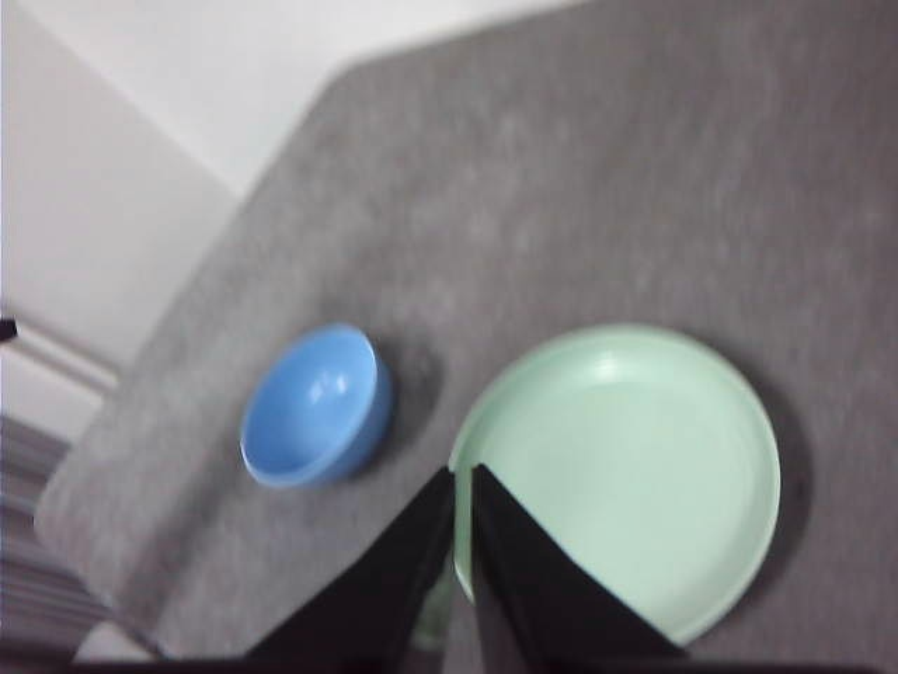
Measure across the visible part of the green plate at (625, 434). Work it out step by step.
True span ≈ 19.2 cm
Edge pixels: (458, 439), (777, 510)
Span in pixels = √((777 - 458)² + (510 - 439)²) = 327 px
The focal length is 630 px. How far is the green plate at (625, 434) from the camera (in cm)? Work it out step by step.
Distance = focal length × true span / span in pixels = 630 × 19.2 / 327 = 37.0 cm
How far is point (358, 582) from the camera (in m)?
0.081
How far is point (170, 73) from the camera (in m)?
1.100
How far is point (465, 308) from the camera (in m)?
0.537
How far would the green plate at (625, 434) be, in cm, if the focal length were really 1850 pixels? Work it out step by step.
Distance = focal length × true span / span in pixels = 1850 × 19.2 / 327 = 108.6 cm
